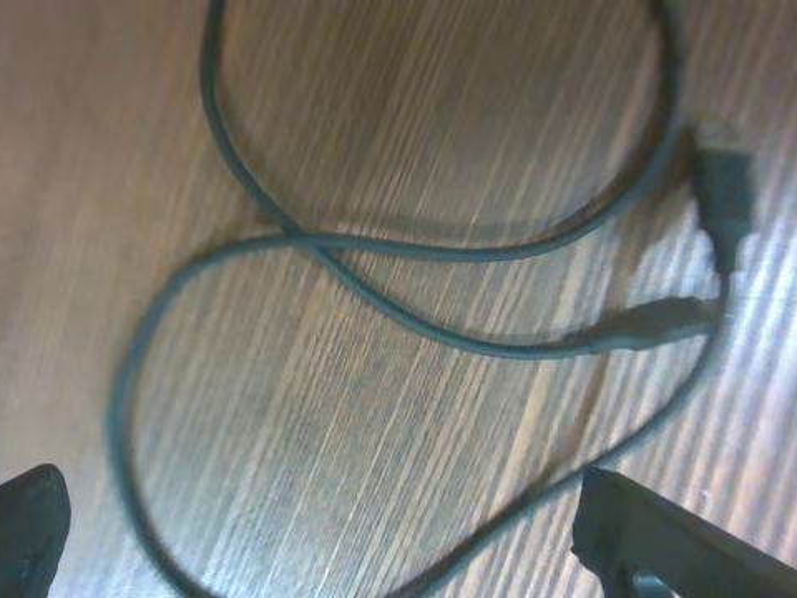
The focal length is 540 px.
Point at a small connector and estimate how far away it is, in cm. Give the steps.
Location: (724, 185)
Opposite edges: (723, 123), (723, 274)
Apparent span = 274 - 123 = 151 px
Physical span ~ 4.6 cm
Depth = focal length * physical span / apparent span = 540 * 4.6 / 151 = 16.5 cm
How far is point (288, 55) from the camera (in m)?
0.17
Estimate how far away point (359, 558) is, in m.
0.17
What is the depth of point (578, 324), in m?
0.16
